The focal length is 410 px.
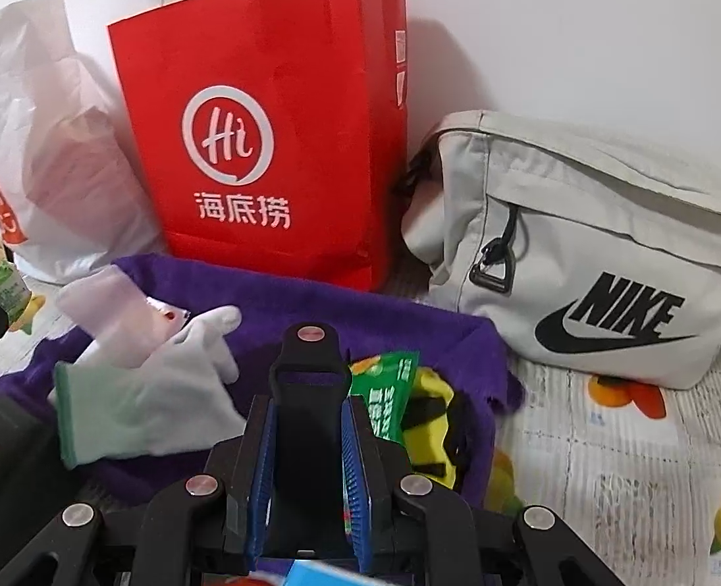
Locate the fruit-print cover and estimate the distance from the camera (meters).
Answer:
(630, 482), 0.224 meters

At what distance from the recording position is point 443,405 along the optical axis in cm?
24.4

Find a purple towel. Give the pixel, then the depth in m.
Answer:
[367,311], 0.323 m

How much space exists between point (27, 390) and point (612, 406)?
0.47 metres

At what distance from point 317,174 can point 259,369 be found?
0.15 m

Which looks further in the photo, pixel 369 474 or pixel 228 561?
pixel 369 474

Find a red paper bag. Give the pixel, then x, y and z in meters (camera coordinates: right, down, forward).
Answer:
(268, 133), at (-0.065, -0.117, 0.277)

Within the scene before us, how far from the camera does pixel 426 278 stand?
403 millimetres

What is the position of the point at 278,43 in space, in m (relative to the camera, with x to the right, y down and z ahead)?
(-0.050, -0.169, 0.232)

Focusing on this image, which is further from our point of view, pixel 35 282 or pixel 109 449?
pixel 35 282

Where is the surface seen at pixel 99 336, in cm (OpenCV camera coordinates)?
(-18.8, 3.1, 24.9)

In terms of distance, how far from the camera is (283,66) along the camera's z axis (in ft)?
0.80

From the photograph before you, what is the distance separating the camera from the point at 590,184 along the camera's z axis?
0.24m

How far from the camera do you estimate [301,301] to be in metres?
0.34

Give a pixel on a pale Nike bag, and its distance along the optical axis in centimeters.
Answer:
(597, 252), 24.8 centimeters

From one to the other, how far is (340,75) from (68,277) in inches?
13.86

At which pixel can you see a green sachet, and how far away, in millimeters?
(386,390), 242 millimeters

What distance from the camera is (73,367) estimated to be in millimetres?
213

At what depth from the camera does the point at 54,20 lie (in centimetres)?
22.9

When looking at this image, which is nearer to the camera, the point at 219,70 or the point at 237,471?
the point at 237,471

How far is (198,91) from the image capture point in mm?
268

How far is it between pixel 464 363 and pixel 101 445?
0.817ft
